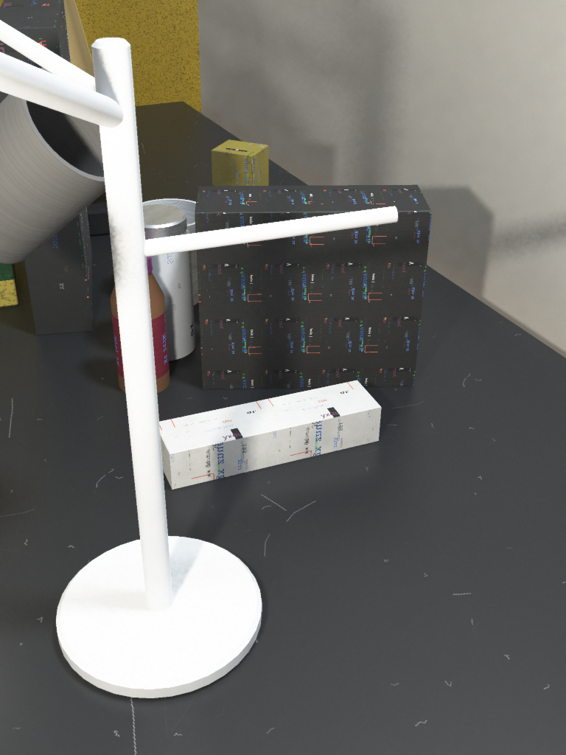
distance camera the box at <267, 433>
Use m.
0.690 m
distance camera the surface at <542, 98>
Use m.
0.873 m
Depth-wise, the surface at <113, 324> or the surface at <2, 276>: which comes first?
the surface at <113, 324>
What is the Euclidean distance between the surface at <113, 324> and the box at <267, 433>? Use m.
0.183 m
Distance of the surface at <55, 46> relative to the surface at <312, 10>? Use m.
0.595 m
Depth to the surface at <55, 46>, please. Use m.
0.754 m
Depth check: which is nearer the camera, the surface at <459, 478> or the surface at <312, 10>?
the surface at <459, 478>
